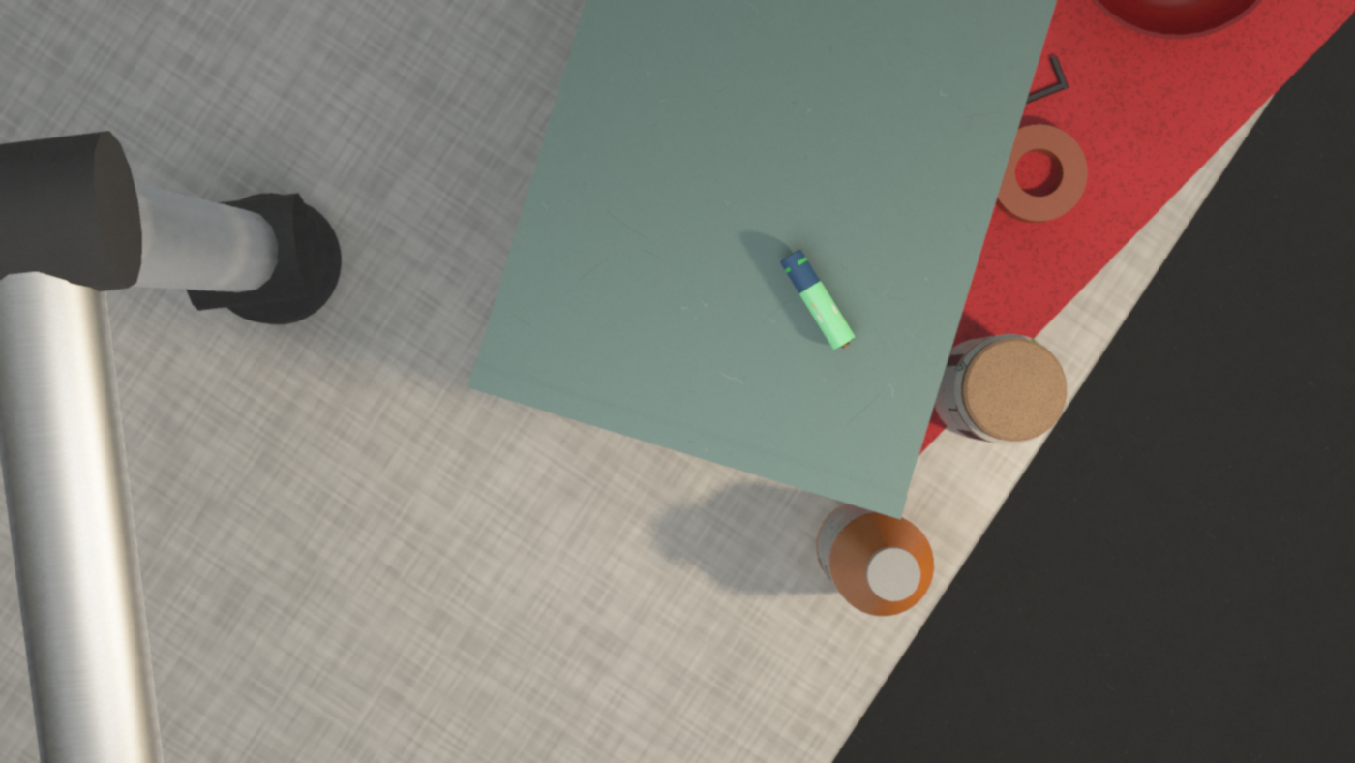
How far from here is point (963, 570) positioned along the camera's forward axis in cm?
219.3

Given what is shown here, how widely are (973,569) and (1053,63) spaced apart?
987 mm

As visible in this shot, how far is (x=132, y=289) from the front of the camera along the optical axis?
1.310m

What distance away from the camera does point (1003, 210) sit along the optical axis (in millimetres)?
1304

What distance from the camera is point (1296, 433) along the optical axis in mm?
2193

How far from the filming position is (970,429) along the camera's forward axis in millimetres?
1200

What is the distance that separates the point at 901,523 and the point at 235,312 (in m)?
0.455

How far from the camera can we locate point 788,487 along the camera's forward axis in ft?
4.298

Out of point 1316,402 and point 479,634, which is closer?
point 479,634

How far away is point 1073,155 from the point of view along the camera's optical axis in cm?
129.0

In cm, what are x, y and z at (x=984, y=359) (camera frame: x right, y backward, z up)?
(18.4, -117.5, 1.3)

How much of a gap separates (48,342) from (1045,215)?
0.711 metres

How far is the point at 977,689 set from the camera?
2.193 m

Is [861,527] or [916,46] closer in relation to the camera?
[916,46]

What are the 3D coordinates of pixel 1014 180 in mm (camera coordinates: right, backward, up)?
(222, -1290, 132)

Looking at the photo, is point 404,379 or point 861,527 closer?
point 861,527

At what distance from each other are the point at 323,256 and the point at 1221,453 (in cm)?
125.4

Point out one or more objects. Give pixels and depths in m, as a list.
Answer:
- battery [817,299]: 0.825 m
- jar [1002,389]: 1.175 m
